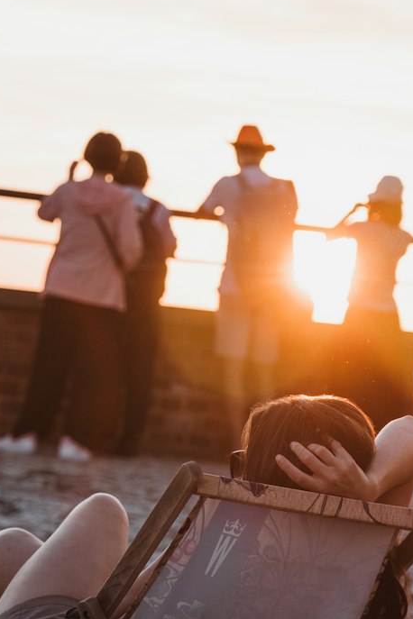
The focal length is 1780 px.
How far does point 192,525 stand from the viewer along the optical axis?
334 cm

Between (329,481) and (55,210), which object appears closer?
(329,481)

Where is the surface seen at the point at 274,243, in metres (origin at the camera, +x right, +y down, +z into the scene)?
(0.45, -0.43, 11.75)

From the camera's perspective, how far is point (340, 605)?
3.44 metres

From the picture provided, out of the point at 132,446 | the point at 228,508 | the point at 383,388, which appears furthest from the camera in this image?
the point at 132,446

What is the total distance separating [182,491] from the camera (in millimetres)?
3125

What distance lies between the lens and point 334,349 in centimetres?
1089

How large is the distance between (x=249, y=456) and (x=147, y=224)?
893cm

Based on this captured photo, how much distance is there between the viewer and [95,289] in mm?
11988

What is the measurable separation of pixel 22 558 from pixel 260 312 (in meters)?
8.36

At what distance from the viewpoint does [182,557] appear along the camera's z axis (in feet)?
11.0

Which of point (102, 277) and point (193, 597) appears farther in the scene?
point (102, 277)

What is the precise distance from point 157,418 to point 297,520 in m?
10.5

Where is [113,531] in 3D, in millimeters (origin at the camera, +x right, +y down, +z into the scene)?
(-202, 480, 3843)

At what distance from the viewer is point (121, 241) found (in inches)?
466

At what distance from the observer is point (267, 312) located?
40.4ft

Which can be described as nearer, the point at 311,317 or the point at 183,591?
the point at 183,591

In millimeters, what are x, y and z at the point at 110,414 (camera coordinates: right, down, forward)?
(-691, 753, 12769)

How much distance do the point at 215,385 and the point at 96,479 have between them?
2823mm

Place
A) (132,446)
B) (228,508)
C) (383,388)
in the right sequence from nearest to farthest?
(228,508), (383,388), (132,446)

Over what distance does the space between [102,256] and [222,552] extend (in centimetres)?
866

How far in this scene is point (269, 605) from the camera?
133 inches

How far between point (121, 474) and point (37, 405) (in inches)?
37.0
